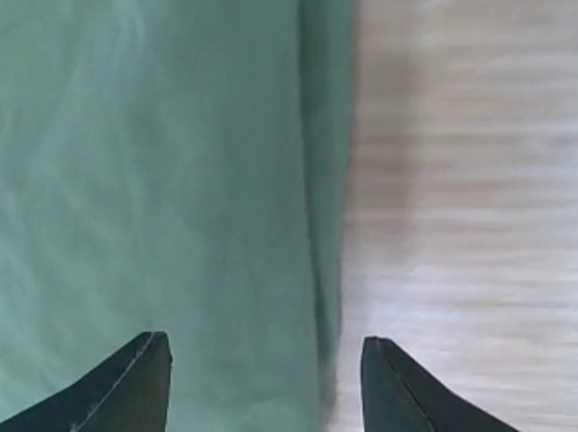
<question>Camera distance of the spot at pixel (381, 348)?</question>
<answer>12.8cm</answer>
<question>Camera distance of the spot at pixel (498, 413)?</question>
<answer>20.3cm</answer>
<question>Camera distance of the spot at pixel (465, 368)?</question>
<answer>20.2cm</answer>
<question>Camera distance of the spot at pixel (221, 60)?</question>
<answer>19.3cm</answer>
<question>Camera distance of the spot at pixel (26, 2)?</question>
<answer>20.1cm</answer>
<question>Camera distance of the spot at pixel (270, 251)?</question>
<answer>20.5cm</answer>
